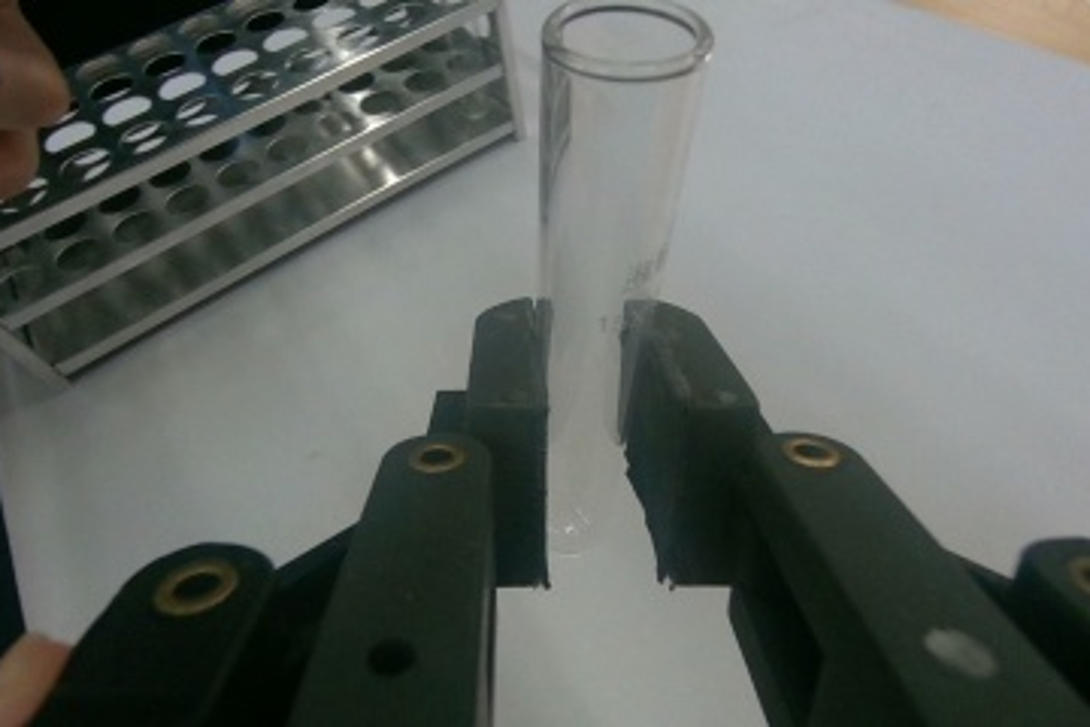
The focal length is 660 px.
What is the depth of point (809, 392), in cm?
22.9
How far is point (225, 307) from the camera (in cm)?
29.0
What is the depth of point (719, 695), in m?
0.177
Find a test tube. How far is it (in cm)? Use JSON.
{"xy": [604, 265], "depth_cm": 7.7}
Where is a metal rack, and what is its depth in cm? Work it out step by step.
Pixel: (292, 146)
Endpoints: (149, 37), (271, 261)
Size in pixels = sqrt((271 - 149)^2 + (261 - 37)^2) = 255 px
Actual size: about 11.9 cm
Distance = focal length * actual size / size in pixels = 660 * 11.9 / 255 = 30.8 cm
